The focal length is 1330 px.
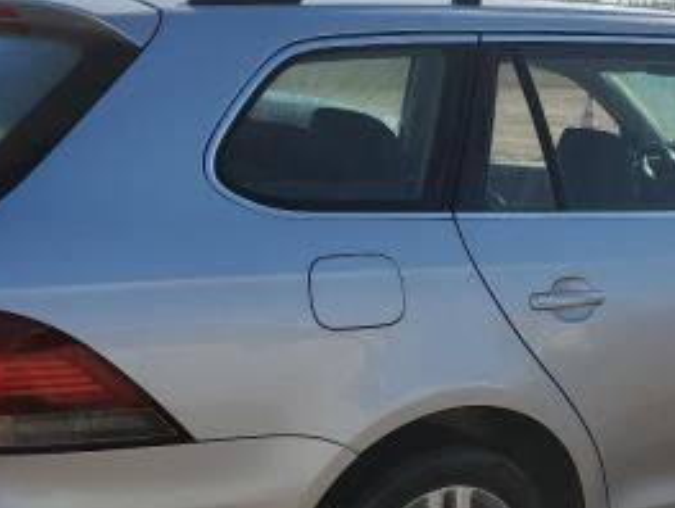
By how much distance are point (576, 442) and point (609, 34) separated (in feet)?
3.49

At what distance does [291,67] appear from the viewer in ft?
9.55

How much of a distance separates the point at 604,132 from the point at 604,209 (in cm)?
28

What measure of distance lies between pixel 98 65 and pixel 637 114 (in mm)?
1466

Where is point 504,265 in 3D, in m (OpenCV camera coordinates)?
(0.37, 0.03, 2.96)

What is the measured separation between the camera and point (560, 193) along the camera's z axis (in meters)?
3.21

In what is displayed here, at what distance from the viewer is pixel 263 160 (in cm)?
282

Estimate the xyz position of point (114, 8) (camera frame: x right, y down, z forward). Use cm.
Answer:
(-48, -53, 300)

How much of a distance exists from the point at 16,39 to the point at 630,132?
1.53m

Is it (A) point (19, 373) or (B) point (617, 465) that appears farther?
(B) point (617, 465)

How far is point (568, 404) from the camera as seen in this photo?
304cm

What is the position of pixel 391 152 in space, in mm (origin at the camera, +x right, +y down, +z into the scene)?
(123, -227, 3025)

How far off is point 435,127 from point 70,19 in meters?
0.82

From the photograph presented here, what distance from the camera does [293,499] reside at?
269cm

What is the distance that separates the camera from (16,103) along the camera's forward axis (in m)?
2.84

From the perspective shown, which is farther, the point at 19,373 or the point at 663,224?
the point at 663,224

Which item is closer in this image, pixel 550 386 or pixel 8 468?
pixel 8 468

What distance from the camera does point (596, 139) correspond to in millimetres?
3384

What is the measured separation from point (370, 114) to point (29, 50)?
0.75m

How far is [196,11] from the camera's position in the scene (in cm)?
294

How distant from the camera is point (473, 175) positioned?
305 centimetres
